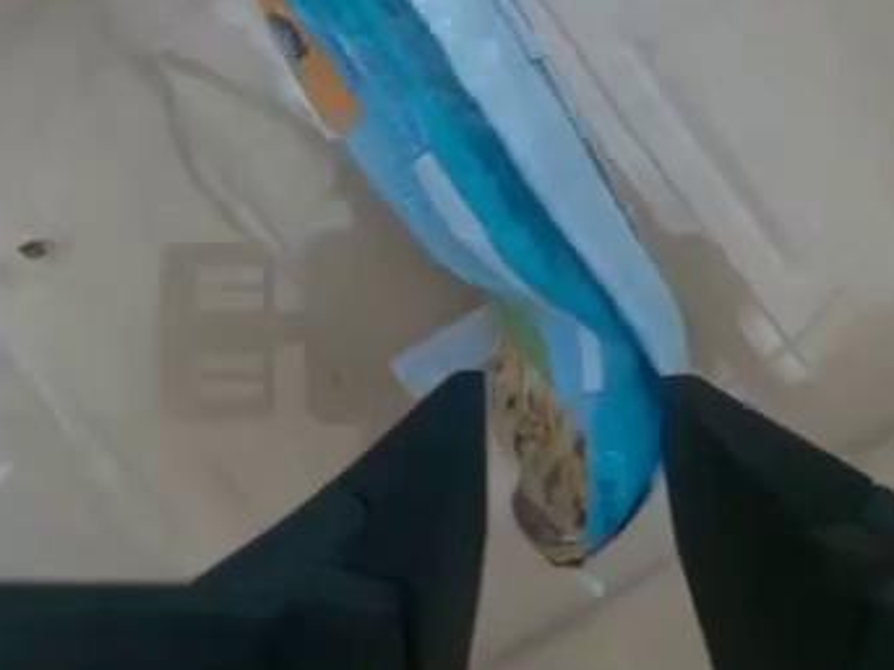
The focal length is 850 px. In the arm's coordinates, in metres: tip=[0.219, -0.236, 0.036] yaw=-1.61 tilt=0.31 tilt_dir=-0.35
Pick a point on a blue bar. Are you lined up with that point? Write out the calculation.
Blue bar: pixel (441, 152)
Spot straight below the gripper: (573, 437)
Gap right in the image ≈ -0.016 m
Gap up in the image ≈ 0.036 m
Image right, in the arm's axes = (cos(yaw), sin(yaw)) = (cos(-1.61), sin(-1.61)) = (-0.039, -0.999)
Image up, in the arm's axes = (-sin(yaw), cos(yaw)) = (0.999, -0.039)
Move = gap right * image right + gap up * image up = -0.016 * (-0.039, -0.999) + 0.036 * (0.999, -0.039) = (0.037, 0.015) m
New position = tip + move = (0.219, -0.236) + (0.037, 0.015) = (0.256, -0.221) m
Length of the move = sqrt(0.037^2 + 0.015^2) = 0.040 m
Lined up (within 0.02 m)? 0.040 >= 0.02, so no
